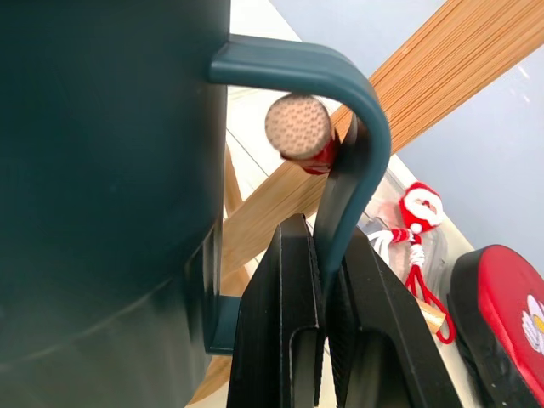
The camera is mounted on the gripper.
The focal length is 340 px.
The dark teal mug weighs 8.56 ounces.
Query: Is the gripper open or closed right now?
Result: It looks closed, with its black jaws pinched around part of a handle.
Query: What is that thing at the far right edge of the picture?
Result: A red and black case with a white flower design
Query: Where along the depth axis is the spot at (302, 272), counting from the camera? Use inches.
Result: 2.6
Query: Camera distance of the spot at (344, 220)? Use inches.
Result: 2.5
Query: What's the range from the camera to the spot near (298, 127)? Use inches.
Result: 2.4
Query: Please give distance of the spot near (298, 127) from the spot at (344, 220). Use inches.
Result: 0.8
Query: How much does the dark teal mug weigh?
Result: The dark teal mug weighs 8.56 ounces.
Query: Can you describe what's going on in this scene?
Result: Black gripper jaws are holding the handle of a dark teal mug, which fills the left side of the view. Behind it are strips of light wood, a small round-ended object with a red side, a red and white jump-rope-like cord, and a red and black case. A pale, bluish-grey surface shows in the upper right.
